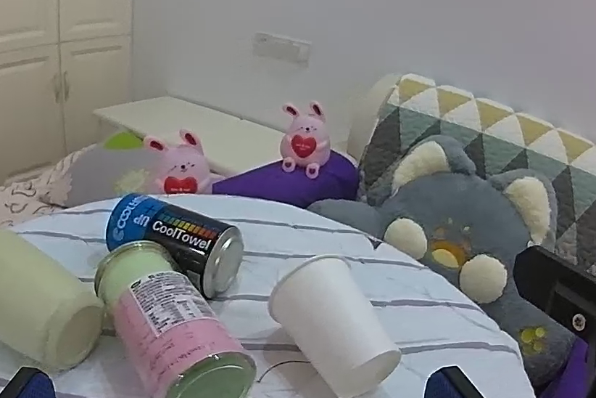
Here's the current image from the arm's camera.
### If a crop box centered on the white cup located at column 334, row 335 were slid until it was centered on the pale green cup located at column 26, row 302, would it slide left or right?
left

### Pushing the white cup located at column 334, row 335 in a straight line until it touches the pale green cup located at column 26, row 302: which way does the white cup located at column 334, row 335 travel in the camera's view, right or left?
left

